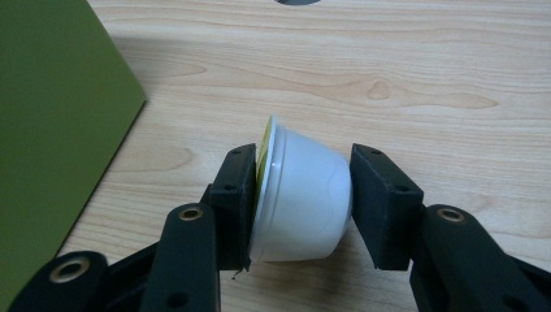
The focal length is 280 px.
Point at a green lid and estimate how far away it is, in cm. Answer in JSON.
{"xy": [52, 130], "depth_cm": 11.0}
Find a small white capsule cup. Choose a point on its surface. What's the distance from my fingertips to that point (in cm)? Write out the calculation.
Where the fingertips would meet: pixel (297, 172), depth ≈ 11.2 cm
Small white capsule cup: pixel (306, 203), depth ≈ 7.8 cm
Ahead = object depth − fingertip depth = 7.8 − 11.2 = -3.4 cm
Right of the fingertips ≈ 0.0 cm
Down from the fingertips ≈ 0.7 cm
Total distance = √(ahead² + right² + down²) = √((-3.4)² + 0.0² + 0.7²) = 3.5 cm
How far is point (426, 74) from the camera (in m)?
0.159
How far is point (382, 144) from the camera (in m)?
0.136
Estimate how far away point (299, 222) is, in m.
0.078
